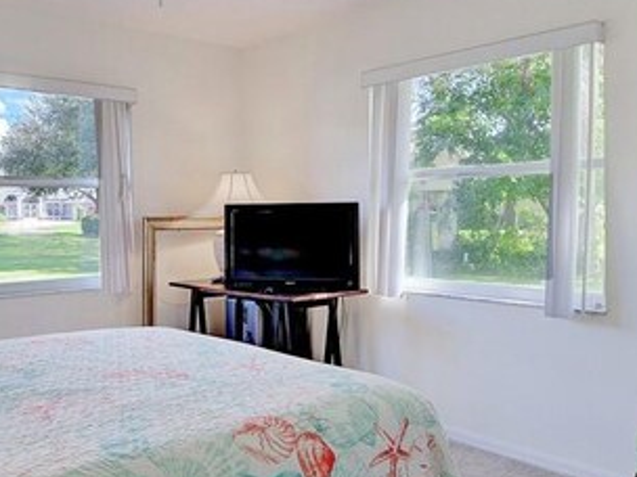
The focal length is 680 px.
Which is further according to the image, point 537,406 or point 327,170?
point 327,170

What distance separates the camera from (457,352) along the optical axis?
147 inches

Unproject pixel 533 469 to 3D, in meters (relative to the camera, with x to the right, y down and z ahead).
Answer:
(1.00, 1.08, 3.34)

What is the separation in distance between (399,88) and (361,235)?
0.89 meters

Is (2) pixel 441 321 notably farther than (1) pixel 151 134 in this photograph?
No

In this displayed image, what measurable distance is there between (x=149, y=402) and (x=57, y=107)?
303 cm

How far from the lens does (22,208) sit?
4.06 metres

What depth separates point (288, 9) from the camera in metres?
4.12

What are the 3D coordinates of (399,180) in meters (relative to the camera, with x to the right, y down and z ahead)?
(0.45, -0.34, 3.96)

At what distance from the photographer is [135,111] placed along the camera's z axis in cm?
443

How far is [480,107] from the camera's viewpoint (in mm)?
3692

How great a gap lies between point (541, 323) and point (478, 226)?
624mm

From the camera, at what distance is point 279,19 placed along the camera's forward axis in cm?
432

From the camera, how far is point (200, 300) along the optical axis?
4.33m

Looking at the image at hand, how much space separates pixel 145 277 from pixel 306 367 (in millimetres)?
2642

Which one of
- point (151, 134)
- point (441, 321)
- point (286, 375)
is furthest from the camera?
point (151, 134)

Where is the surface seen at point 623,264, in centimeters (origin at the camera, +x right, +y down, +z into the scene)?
(132, 11, 309)

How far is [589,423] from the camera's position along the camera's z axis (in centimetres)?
323

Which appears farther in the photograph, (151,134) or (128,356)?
(151,134)

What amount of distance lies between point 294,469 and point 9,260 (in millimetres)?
3085

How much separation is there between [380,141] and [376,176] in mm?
209

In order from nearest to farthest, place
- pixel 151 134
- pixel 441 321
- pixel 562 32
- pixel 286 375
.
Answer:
pixel 286 375 → pixel 562 32 → pixel 441 321 → pixel 151 134

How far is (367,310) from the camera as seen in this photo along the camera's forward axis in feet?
13.7
